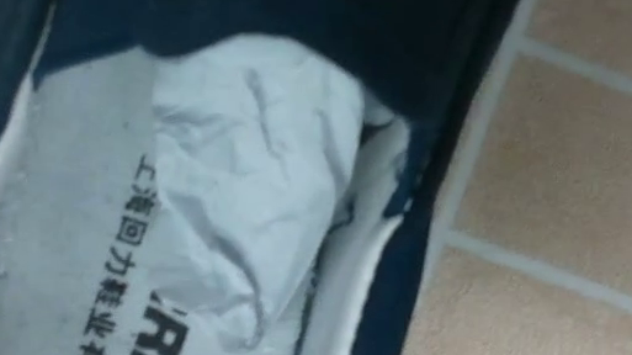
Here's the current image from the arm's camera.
[request] How far away does the spot at pixel (502, 91) sit from the point where this was shot?
[reply] 21.0 cm.
[request] The spot at pixel (550, 84) is how far from the camera?
[reply] 21.0 cm.
[request] From the camera's point of view, which is nearer: the spot at pixel (313, 160) or the spot at pixel (465, 250)?
[reply] The spot at pixel (313, 160).
[request] Quick one: depth of the spot at pixel (488, 125)?
[reply] 21.0 cm.
[request] Checking: how far is the spot at pixel (276, 123) from my camera right now?
[reply] 17.2 cm.
[request] How far does the spot at pixel (211, 238) lie from the point of view of this shot?
[reply] 17.9 cm.
